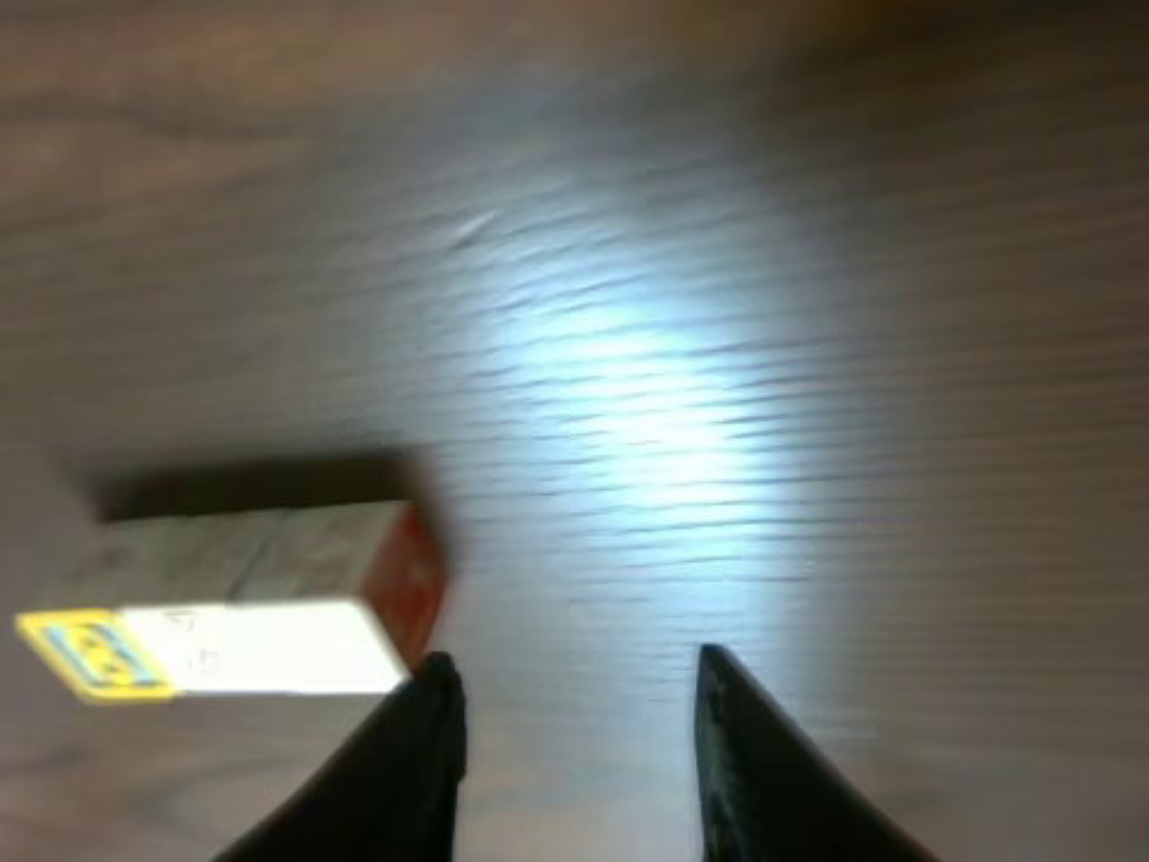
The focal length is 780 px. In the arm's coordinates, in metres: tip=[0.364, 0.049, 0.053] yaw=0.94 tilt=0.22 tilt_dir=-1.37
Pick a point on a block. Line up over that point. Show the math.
Block: at (252, 602)
Going straight down, the gripper lands at: (616, 419)
Gap right in the image ≈ -0.070 m
Gap up in the image ≈ -0.036 m
Image right, in the arm's axes = (cos(yaw), sin(yaw)) = (cos(0.94), sin(0.94)) = (0.590, 0.808)
Image up, in the arm's axes = (-sin(yaw), cos(yaw)) = (-0.808, 0.590)
Move = gap right × image right + gap up × image up = -0.070 × (0.590, 0.808) + (-0.036) × (-0.808, 0.590) = (-0.012, -0.078) m
Goal = tip + move = (0.364, 0.049) + (-0.012, -0.078) = (0.352, -0.029) m
Length of the move = √((-0.012)² + (-0.078)²) = 0.079 m
Lined up to begin with (within 0.02 m)? 0.079 ≥ 0.02, so no
